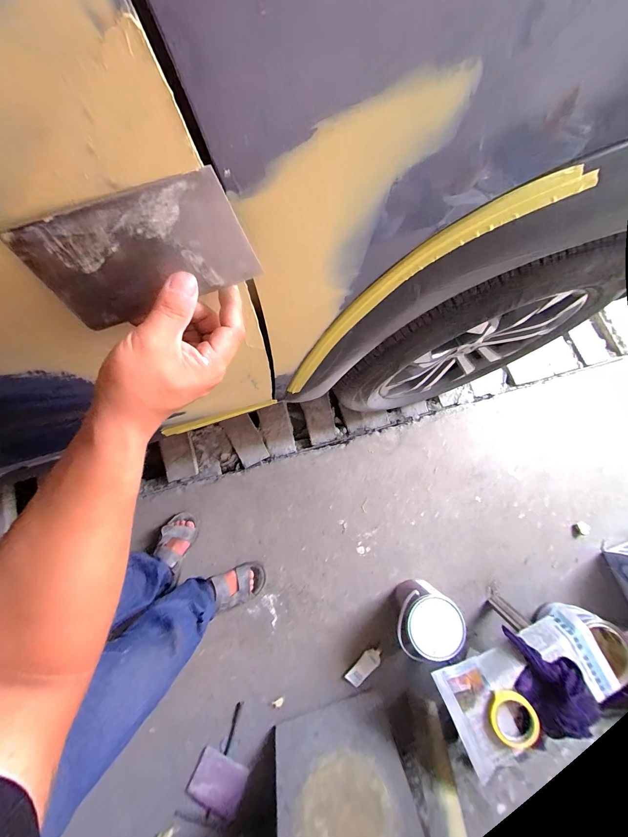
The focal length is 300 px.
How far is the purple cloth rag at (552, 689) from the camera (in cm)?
68.2
